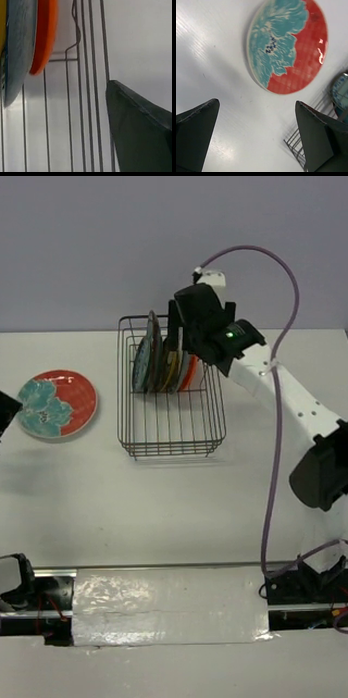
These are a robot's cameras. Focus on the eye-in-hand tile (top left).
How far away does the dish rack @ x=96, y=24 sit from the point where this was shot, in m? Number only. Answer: 0.405
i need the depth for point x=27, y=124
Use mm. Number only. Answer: 393
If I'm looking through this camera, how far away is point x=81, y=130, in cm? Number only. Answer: 40.1
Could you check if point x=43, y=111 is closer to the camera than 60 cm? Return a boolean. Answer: True
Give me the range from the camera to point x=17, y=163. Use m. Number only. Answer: 0.391
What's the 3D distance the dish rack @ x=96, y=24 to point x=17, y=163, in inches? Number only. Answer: 8.8
